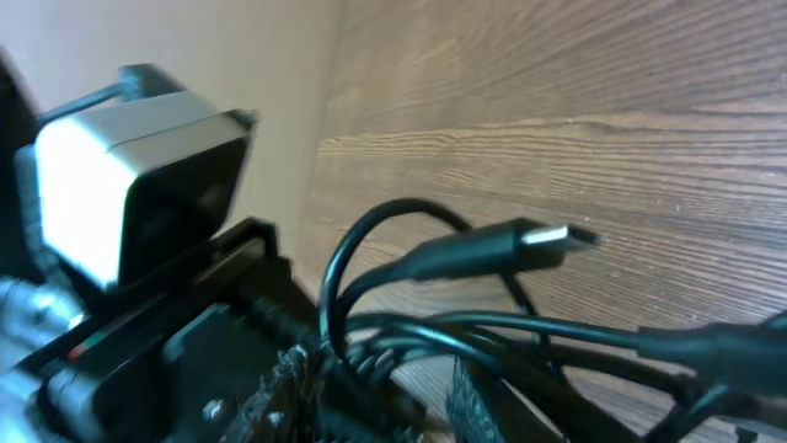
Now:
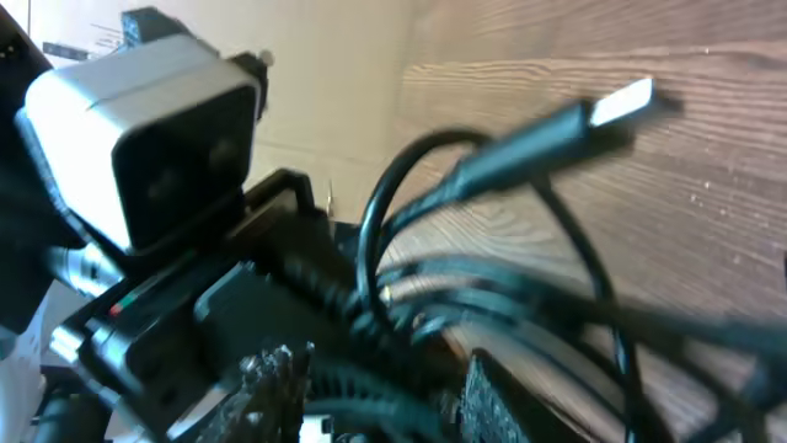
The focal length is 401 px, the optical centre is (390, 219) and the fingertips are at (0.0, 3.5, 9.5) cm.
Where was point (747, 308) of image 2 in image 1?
[629, 310]
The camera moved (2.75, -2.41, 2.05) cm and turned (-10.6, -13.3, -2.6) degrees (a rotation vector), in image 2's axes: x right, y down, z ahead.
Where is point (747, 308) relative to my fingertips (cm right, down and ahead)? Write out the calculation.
Match in image 1: (629, 310)
Lens distortion: small
Without the rotation = (629, 310) rotated by (10.6, 13.3, 2.6) degrees = (764, 258)
Parallax in y = 258 - 308 = -50 px
Pixels from centre = 258 - 219 = 39 px
Depth = (focal length · move down - pixels from centre · move ahead) / parallax = (401 · (-2.41) - 39 · 2.05) / (-50) = (-966.41 - 79.95) / (-50) = -1046.36 / (-50) = 20.9 cm
Right of the camera ≈ 18.9 cm
Down from the camera ≈ 4.7 cm
From the fingertips = (right, down, depth) - fingertips = (18.9, 4.7, 20.9) - (0.0, 3.5, 9.5) = (18.9, 1.2, 11.4) cm
If I closed now, would that point be between the fingertips? no
